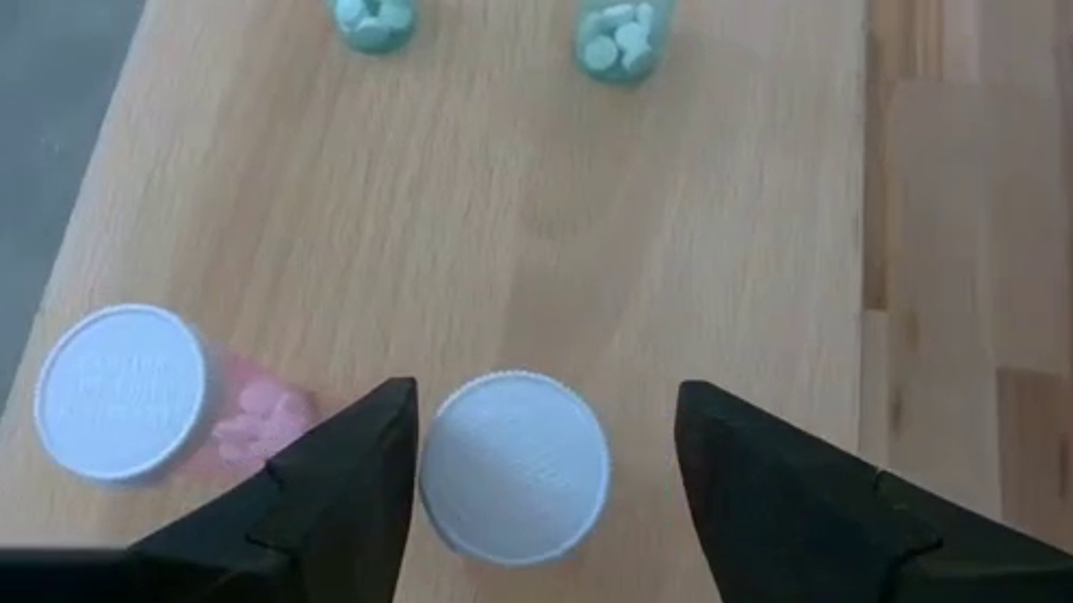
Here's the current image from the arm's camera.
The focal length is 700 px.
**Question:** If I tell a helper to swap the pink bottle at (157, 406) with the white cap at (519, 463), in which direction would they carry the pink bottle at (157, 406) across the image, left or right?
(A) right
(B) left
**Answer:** A

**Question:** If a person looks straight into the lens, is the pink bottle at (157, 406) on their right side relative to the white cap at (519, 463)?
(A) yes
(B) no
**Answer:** A

